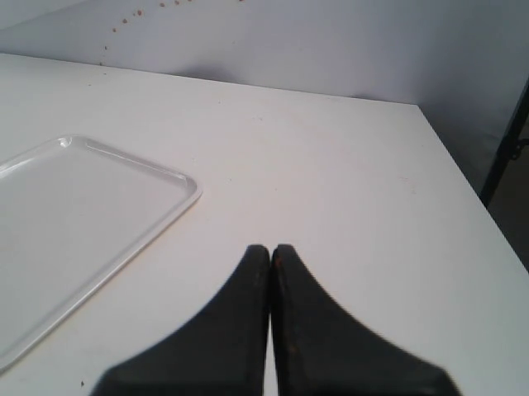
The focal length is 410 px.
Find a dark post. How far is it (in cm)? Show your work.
Position in the image: (509, 141)
Edges: (502, 139), (522, 148)
Span in pixels = √((522 − 502)² + (148 − 139)²) = 22 px
Actual span ≈ 4.0 cm
Distance = focal length × actual span ÷ span in pixels = 410 × 4.0 ÷ 22 = 74.5 cm
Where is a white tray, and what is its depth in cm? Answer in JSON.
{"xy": [178, 177], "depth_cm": 45.0}
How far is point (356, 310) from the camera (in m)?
0.334
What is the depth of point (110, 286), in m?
0.324
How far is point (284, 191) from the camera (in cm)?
46.4
